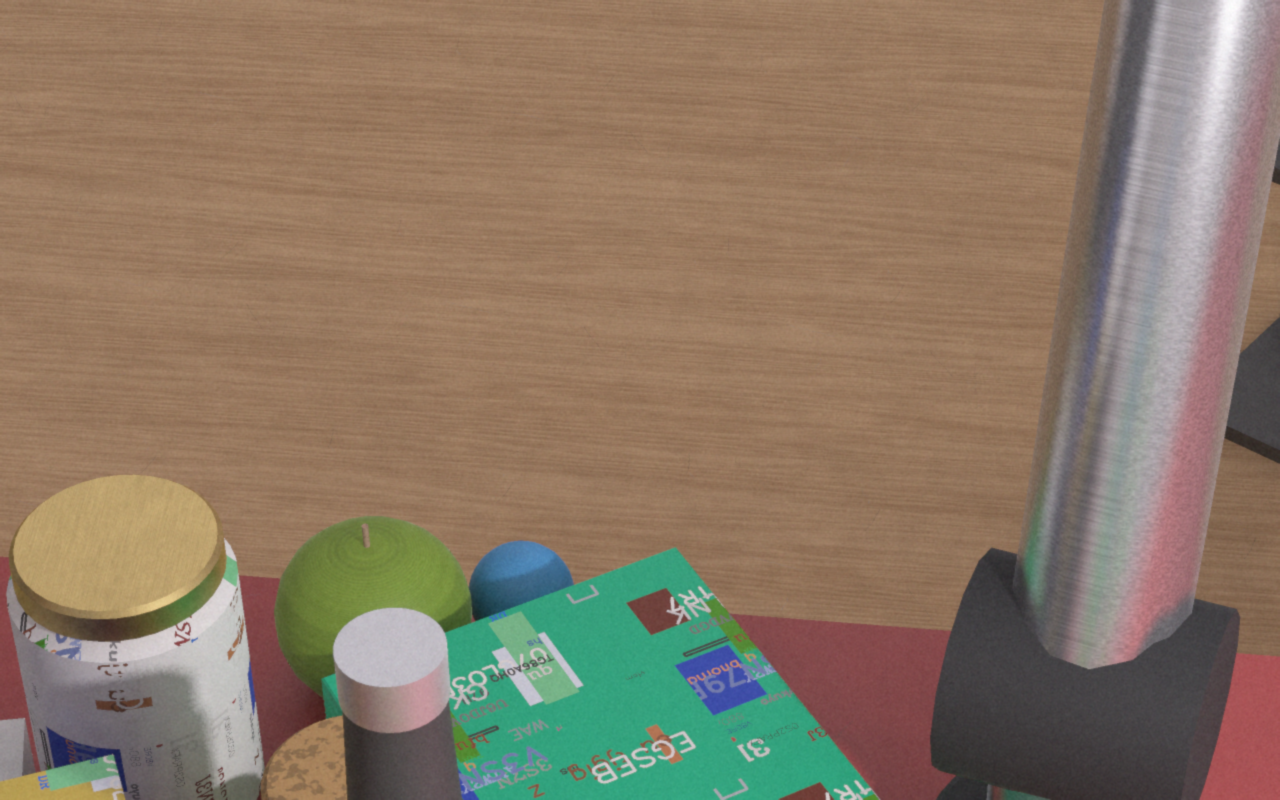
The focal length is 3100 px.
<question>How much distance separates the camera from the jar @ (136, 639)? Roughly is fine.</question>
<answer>From the lens, the jar @ (136, 639) is about 109 cm away.</answer>
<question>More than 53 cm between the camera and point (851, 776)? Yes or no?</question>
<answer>yes</answer>
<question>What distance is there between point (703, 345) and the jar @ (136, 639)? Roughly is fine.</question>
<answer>The distance separating point (703, 345) and the jar @ (136, 639) is roughly 162 cm.</answer>
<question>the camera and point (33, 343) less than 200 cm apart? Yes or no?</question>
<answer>no</answer>
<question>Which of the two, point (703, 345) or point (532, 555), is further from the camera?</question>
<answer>Of point (703, 345) and point (532, 555), the one with the larger depth is point (703, 345).</answer>
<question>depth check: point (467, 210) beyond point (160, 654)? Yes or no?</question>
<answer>yes</answer>
